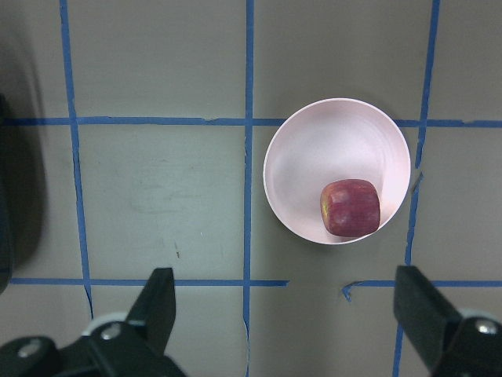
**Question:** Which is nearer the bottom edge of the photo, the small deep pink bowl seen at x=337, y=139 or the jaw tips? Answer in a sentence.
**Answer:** The jaw tips are nearer the bottom of the photo than the small deep pink bowl seen at x=337, y=139.

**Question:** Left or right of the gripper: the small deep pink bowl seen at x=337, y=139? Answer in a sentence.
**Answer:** To reach the small deep pink bowl seen at x=337, y=139, the hand has to go right.

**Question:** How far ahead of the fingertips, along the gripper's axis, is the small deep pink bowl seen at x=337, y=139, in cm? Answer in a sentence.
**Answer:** Along the tool axis, the small deep pink bowl seen at x=337, y=139 sits beyond the tool tip by 35.6 centimeters.

